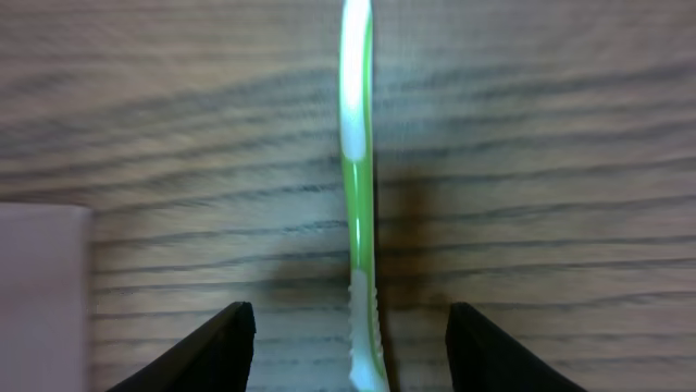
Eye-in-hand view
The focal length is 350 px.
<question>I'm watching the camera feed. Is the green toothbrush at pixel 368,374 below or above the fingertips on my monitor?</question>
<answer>below</answer>
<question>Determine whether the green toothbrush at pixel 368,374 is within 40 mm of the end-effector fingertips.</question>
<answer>yes</answer>
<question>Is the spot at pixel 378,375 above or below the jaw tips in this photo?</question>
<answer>below</answer>
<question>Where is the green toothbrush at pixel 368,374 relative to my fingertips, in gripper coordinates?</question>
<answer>8 mm to the right, 27 mm down and 6 mm forward</answer>
